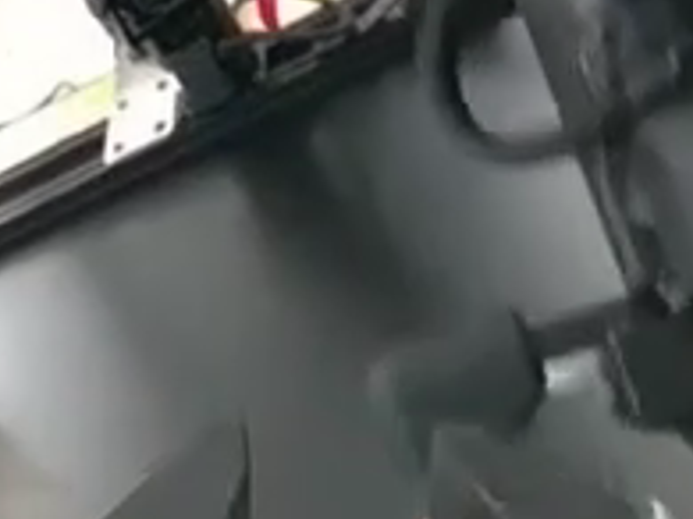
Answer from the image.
(1) Which of the spot at (414,172) and the spot at (634,83) is at the front, depth-wise? Answer in a sentence.
Solution: The nearer one is the spot at (634,83).
(2) Which of the spot at (666,62) and the spot at (94,193) is at the front, depth-wise? Answer in a sentence.
Solution: The nearer one is the spot at (666,62).
(3) Which of the spot at (495,222) and the spot at (662,126) is at the front, depth-wise? Answer in a sentence.
Solution: The nearer one is the spot at (662,126).
